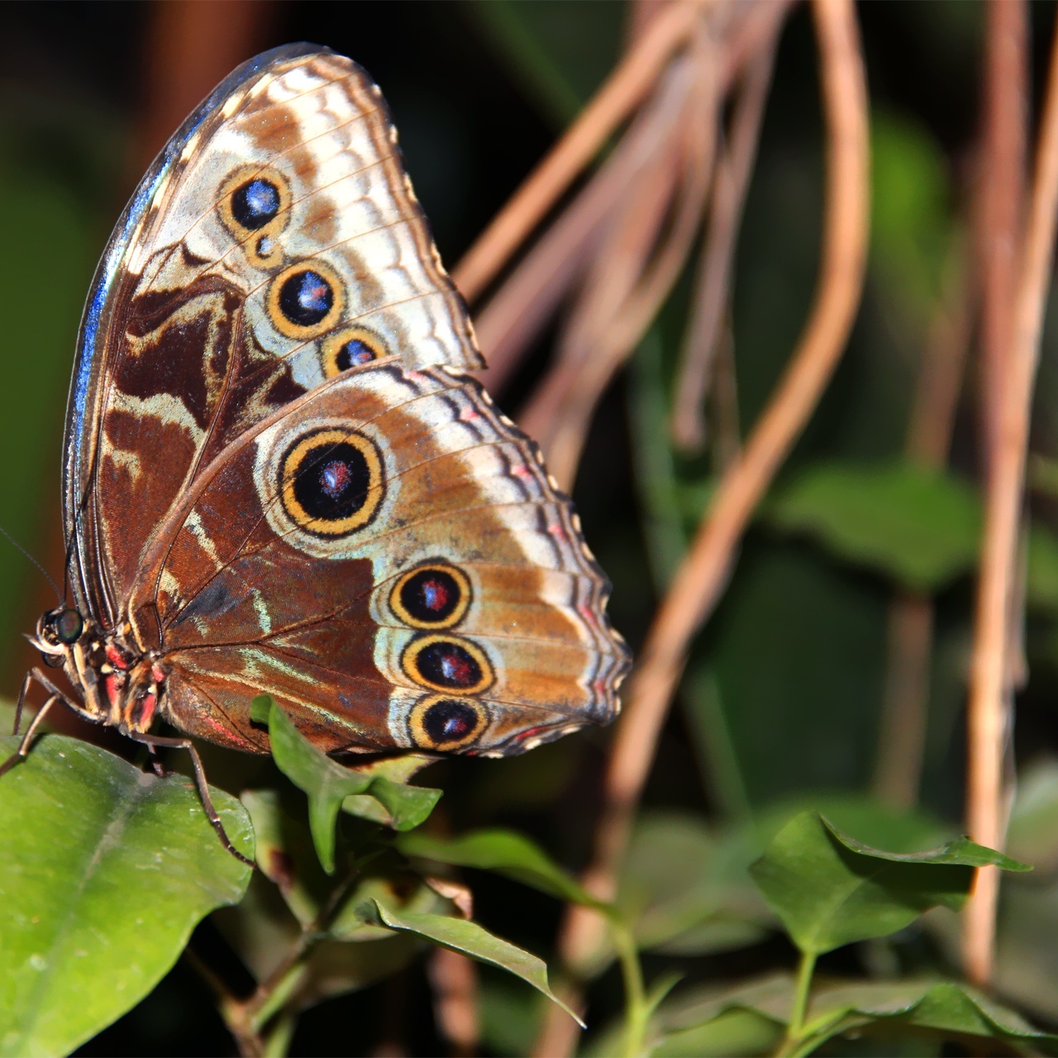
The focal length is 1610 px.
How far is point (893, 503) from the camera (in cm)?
22.7
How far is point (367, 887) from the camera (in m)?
0.15
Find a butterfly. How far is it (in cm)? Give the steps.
Position in the image: (309, 463)
Edge pixels: (208, 101), (386, 749)
Apparent size = √((386 − 208)² + (749 − 101)²) = 672 px
True size ≈ 7.3 cm
Distance from the camera = focal length × true size / apparent size = 1610 × 7.3 / 672 = 17.5 cm
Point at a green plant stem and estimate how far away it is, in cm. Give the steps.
Position in the image: (666, 562)
Edge pixels: (648, 333), (728, 814)
Apparent size = √((728 − 648)² + (814 − 333)²) = 488 px
True size ≈ 6.7 cm
Distance from the camera = focal length × true size / apparent size = 1610 × 6.7 / 488 = 22.1 cm
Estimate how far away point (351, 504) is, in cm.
17.8
